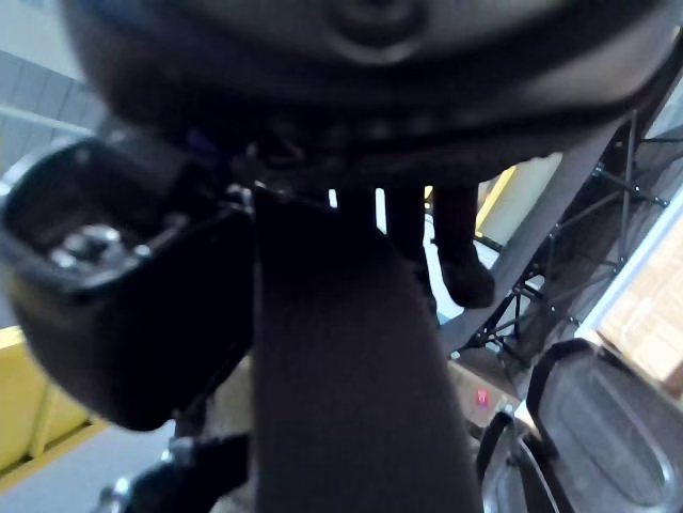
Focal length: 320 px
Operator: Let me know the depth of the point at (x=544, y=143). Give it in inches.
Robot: Looks like 2.3 inches.
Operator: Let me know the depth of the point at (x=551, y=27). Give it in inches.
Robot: Looks like 1.8 inches.
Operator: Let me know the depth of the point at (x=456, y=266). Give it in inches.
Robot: Looks like 4.5 inches.
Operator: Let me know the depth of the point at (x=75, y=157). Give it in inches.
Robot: Looks like 2.1 inches.
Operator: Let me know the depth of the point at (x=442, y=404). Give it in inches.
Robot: Looks like 1.9 inches.
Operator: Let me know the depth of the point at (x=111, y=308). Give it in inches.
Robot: Looks like 1.9 inches.
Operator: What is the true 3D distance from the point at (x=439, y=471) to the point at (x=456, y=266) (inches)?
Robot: About 3.2 inches.
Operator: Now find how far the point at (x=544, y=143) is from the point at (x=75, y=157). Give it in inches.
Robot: Close to 3.2 inches.
